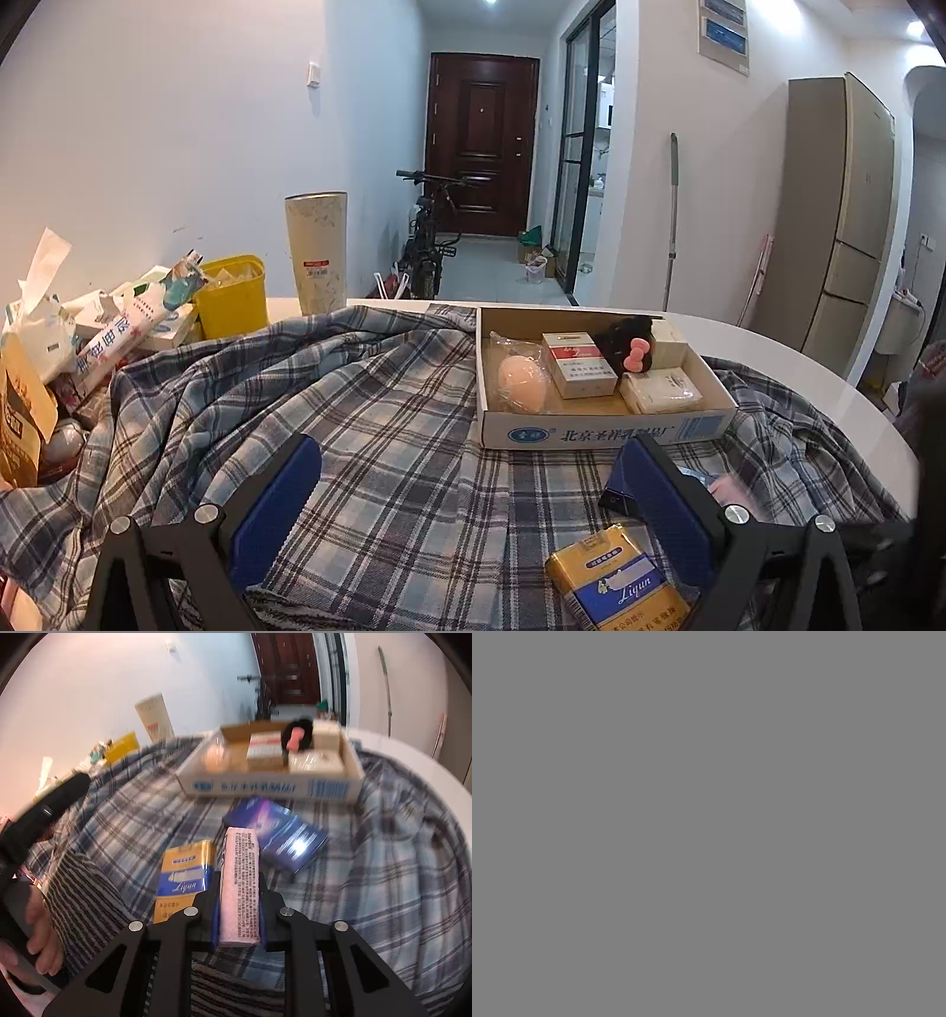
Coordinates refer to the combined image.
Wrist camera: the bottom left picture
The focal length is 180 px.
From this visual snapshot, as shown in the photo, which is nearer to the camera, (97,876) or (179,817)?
(97,876)

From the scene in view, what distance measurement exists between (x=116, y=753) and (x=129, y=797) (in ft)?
0.660

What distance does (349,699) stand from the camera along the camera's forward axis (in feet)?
4.897

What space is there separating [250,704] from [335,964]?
300.2 centimetres

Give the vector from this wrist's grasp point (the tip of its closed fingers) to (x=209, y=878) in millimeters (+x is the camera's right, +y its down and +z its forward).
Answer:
(-22, 3, 15)

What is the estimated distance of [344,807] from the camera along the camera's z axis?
18.6 cm

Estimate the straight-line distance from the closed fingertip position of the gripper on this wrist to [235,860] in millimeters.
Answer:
31

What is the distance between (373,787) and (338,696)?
2.627 metres

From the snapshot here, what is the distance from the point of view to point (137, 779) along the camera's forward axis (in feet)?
1.062

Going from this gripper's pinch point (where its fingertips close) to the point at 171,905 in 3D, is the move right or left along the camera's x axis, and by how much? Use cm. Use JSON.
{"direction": "left", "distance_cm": 5.2}

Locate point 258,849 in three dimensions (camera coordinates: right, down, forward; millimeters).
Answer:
(14, 12, 111)

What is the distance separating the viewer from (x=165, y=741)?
0.351m

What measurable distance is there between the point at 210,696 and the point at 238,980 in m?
1.824

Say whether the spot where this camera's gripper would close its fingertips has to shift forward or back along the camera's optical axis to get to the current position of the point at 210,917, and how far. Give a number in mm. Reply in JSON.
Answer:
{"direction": "back", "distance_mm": 53}

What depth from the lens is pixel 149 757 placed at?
1.113 ft

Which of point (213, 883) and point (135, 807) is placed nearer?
point (213, 883)

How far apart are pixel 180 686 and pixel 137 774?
1.107 m

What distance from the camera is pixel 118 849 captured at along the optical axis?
0.223 m

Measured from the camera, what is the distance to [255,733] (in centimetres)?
32.1

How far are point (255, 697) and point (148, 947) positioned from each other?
11.394ft

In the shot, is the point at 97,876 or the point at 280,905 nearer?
the point at 280,905

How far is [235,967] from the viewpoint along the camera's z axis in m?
0.110

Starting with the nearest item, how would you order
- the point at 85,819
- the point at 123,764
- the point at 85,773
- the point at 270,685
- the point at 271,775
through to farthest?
the point at 85,773 < the point at 271,775 < the point at 85,819 < the point at 123,764 < the point at 270,685

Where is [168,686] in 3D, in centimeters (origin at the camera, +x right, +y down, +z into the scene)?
(-43.5, -94.0, 85.0)

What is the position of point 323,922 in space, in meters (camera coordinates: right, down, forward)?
(0.069, 0.072, 0.116)

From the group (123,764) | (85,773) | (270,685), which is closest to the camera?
(85,773)

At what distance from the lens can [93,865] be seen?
0.186 meters
